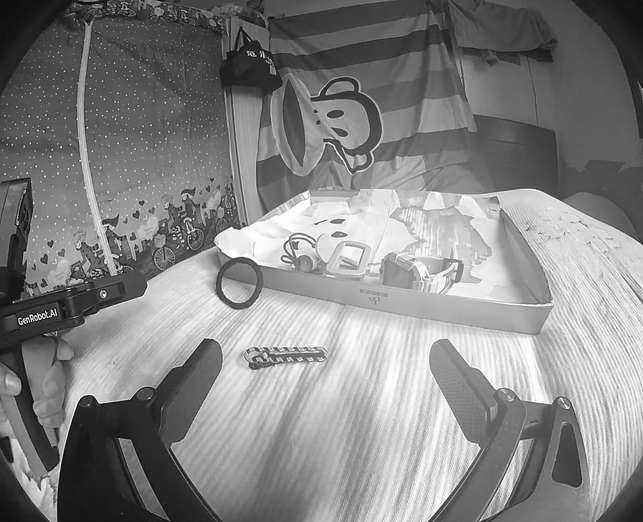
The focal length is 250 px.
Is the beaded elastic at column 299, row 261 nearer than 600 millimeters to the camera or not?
Yes

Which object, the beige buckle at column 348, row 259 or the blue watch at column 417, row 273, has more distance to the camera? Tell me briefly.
The beige buckle, I'd say.

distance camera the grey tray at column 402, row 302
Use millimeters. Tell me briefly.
Roughly 191 millimeters from the viewpoint.

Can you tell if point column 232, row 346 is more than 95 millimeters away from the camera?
Yes

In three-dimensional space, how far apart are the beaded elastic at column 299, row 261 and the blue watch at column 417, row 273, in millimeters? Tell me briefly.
Looks like 119 millimeters.

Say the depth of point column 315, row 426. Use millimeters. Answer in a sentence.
The camera is 125 millimeters from point column 315, row 426.

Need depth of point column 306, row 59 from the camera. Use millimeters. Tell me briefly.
Maybe 1195 millimeters.

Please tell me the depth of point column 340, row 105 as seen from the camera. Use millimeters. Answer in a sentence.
I'd say 1270 millimeters.

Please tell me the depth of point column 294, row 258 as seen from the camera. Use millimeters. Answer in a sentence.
It's roughly 256 millimeters from the lens.

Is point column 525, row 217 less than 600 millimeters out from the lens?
Yes

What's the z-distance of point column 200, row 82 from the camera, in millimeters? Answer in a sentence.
Its depth is about 779 millimeters.

